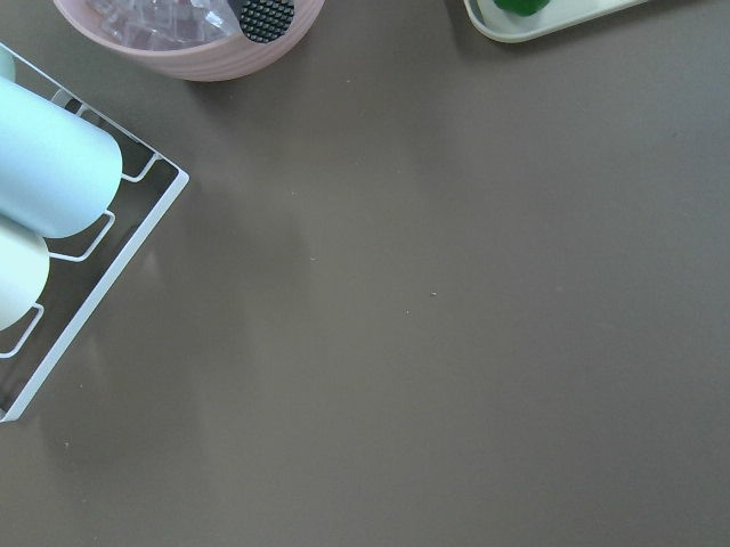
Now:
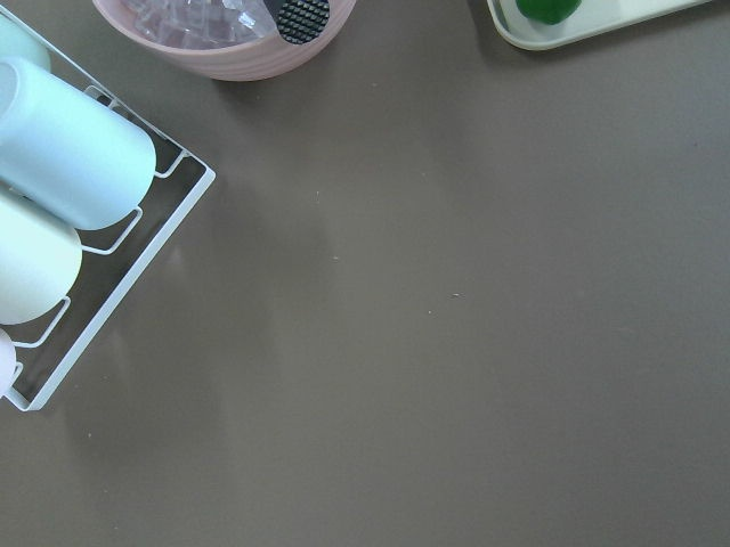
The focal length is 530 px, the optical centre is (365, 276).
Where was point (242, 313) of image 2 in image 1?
[219, 318]
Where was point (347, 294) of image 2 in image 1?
[325, 296]
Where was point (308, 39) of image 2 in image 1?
[274, 37]
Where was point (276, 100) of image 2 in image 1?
[249, 100]
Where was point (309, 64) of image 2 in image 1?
[282, 62]
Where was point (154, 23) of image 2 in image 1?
[121, 24]
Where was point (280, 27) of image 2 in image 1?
[243, 26]
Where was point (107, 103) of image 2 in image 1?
[76, 109]
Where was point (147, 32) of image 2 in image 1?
[114, 33]
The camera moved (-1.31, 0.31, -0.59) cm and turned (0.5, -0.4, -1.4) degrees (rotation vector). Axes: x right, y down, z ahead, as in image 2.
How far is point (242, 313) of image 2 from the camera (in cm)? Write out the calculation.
Same point in image 1: (219, 318)
Lens distortion: small
Without the rotation = (219, 318) rotated by (-0.5, 0.4, 1.4) degrees = (222, 319)
Parallax in x = 222 − 242 = -20 px
Pixels from centre = 222 − 365 = -143 px
Depth = (focal length × move right − pixels from centre × move ahead) ÷ parallax = (530 × (-1.31) − (-143) × (-0.59)) ÷ (-20) = (-694.3 − 84.37) ÷ (-20) = -778.67 ÷ (-20) = 38.9 cm
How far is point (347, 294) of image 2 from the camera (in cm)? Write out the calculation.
Same point in image 1: (325, 296)
Lens distortion: small
Without the rotation = (325, 296) rotated by (-0.5, 0.4, 1.4) degrees = (328, 300)
Parallax in x = 328 − 347 = -19 px
Pixels from centre = 328 − 365 = -37 px
Depth = (focal length × move right − pixels from centre × move ahead) ÷ parallax = (530 × (-1.31) − (-37) × (-0.59)) ÷ (-19) = (-694.3 − 21.83) ÷ (-19) = -716.13 ÷ (-19) = 37.7 cm
